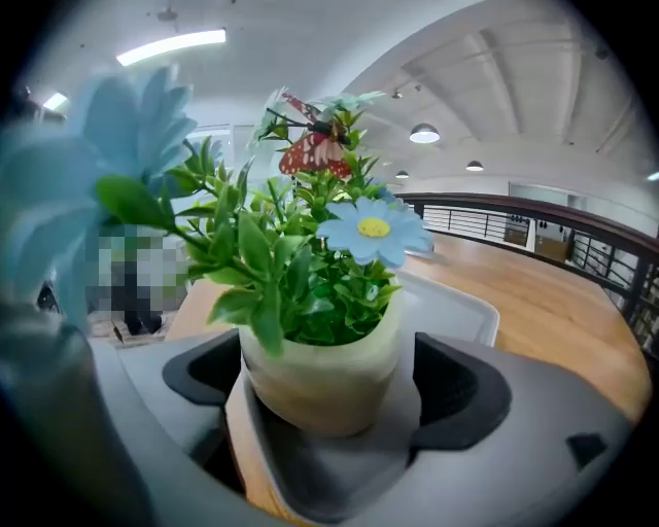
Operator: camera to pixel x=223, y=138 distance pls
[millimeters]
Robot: 1796 mm from the camera.
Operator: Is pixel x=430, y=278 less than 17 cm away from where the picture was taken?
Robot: nope
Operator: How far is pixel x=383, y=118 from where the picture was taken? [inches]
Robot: Roughly 134.0 in.
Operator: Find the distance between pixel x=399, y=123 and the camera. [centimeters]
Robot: 354.2 cm, roughly.
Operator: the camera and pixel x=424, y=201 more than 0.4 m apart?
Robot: yep
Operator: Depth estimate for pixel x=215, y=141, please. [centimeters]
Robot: It's 175.9 cm away.
